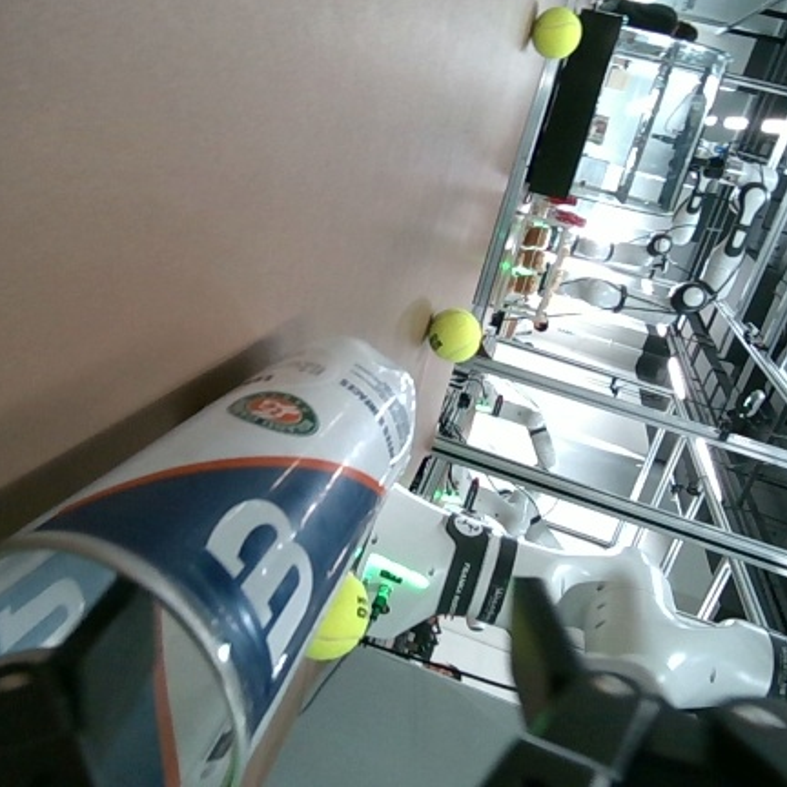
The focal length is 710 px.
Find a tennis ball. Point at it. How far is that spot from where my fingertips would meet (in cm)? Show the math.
Where the fingertips would meet: at (333, 624), depth ≈ 16.4 cm
Tennis ball: at (345, 623), depth ≈ 49.0 cm
Forward = object depth - fingertip depth = 49.0 - 16.4 = 32.6 cm
Right of the fingertips ≈ -1.2 cm
Down from the fingertips ≈ 12.3 cm
Total distance = sqrt(forward^2 + right^2 + down^2) = sqrt(32.6^2 + (-1.2)^2 + 12.3^2) = 34.9 cm
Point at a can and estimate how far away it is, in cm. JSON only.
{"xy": [239, 518], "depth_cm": 17.0}
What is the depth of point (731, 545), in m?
1.49
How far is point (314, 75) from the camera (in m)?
0.27
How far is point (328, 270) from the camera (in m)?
0.37
